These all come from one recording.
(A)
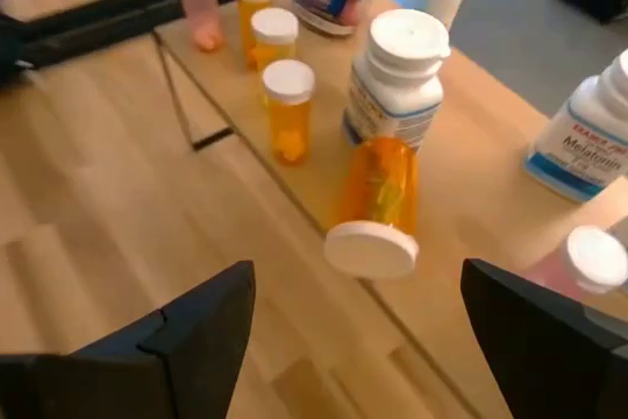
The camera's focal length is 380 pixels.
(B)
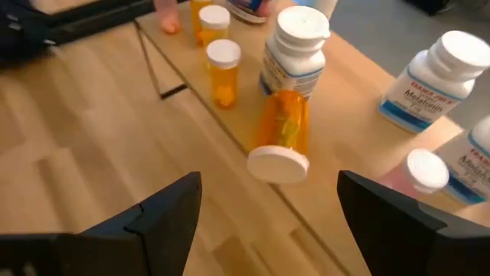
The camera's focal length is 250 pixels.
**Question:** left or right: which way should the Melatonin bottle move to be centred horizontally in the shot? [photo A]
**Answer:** left

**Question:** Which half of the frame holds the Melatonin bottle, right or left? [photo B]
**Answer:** right

